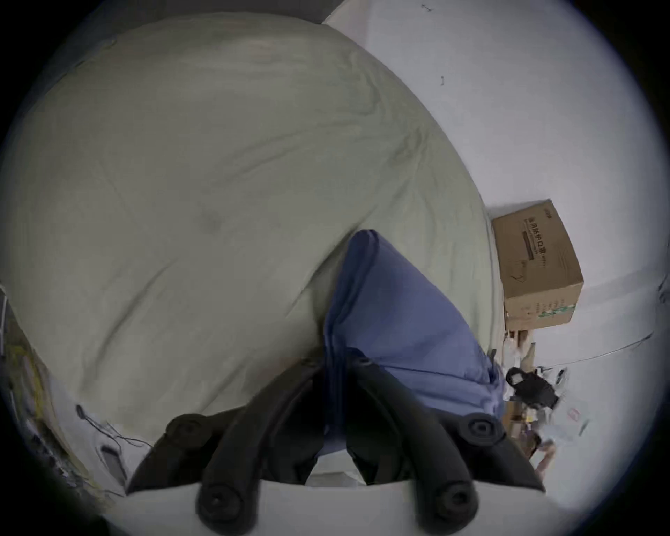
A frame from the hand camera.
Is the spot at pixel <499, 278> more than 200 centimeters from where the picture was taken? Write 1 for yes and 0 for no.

0

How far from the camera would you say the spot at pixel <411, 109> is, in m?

about 0.419 meters

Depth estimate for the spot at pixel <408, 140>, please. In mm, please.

about 292 millimeters

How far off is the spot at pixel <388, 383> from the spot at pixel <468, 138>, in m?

about 1.176 meters

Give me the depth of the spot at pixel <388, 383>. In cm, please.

about 7.1 centimeters

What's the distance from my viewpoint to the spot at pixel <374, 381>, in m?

about 0.072 meters

